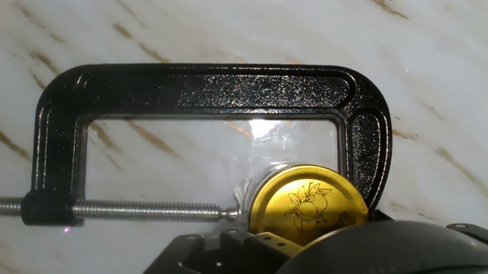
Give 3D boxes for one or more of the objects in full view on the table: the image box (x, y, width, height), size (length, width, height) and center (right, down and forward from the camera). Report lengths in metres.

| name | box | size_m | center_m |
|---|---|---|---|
| black C-clamp | [21, 64, 371, 161] | [0.297, 0.129, 0.024] | [-0.026, 0.001, 0.291] |

